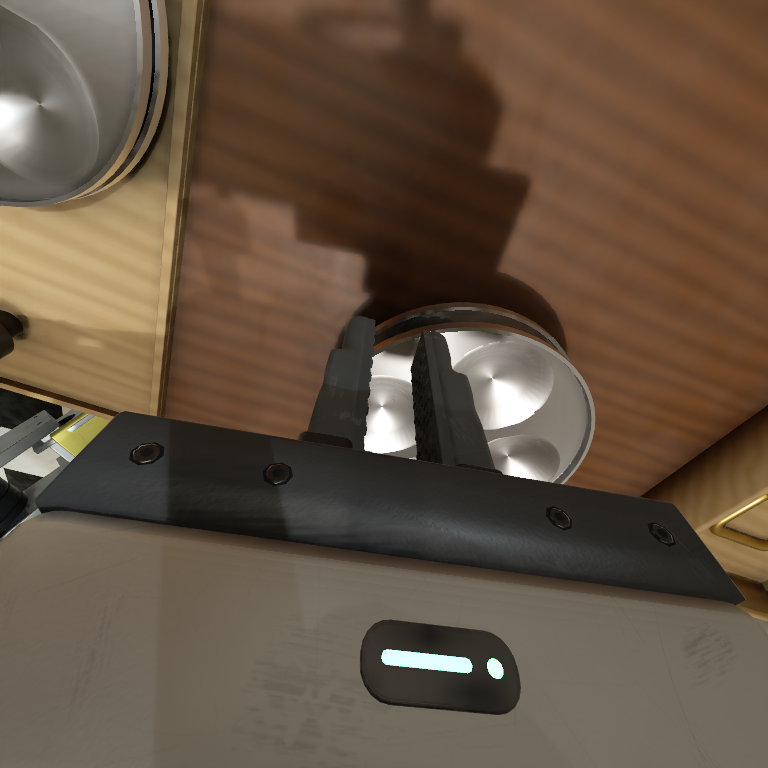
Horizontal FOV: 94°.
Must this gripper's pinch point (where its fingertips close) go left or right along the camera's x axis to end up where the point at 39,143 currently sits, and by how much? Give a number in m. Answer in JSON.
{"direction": "left", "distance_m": 0.165}

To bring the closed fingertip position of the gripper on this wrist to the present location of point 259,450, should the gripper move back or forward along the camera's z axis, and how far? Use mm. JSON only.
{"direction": "back", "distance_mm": 90}

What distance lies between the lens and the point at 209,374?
0.27m

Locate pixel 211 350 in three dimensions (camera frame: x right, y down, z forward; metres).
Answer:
(-0.125, -0.024, 0.258)

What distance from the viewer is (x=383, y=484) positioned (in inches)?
2.43

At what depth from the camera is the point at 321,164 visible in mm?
190

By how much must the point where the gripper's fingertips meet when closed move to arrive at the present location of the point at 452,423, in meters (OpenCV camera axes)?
(0.015, 0.028, -0.052)

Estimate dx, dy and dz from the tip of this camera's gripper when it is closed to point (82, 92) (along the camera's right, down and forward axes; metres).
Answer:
(-0.130, -0.104, -0.004)

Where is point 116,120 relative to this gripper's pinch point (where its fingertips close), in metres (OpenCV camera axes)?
(-0.119, -0.097, 0.001)

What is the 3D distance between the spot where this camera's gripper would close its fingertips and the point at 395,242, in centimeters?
9.1

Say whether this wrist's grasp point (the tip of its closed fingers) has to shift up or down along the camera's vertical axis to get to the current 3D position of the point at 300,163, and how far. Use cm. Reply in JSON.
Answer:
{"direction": "up", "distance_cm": 10.1}

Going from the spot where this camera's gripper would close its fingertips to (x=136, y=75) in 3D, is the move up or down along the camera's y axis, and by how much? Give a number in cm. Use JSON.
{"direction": "up", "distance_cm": 10.5}

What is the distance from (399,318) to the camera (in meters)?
0.20

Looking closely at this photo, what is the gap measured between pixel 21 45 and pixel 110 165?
5.0 cm

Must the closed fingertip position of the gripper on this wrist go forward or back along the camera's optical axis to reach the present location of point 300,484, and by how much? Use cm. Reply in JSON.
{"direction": "back", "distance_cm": 9.3}

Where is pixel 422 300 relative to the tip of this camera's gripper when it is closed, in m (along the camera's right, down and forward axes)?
(0.021, -0.038, 0.081)

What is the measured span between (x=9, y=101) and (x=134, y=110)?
0.214ft

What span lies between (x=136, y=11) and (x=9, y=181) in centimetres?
10.2

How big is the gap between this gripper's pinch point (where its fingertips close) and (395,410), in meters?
0.08

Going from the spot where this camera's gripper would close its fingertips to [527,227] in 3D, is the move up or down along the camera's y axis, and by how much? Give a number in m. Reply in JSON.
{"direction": "up", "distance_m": 0.074}
